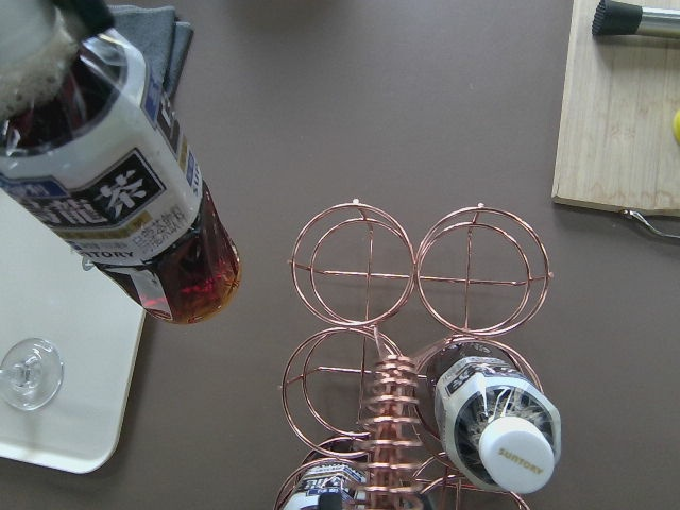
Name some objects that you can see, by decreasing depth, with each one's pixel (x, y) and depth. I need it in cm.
gray cloth: [164, 40], 55.0 cm
white tray: [46, 291], 51.2 cm
clear glass: [32, 371], 49.2 cm
copper wire bottle rack: [353, 265], 47.9 cm
wooden cutting board: [617, 149], 46.1 cm
black and silver muddler: [610, 17], 45.7 cm

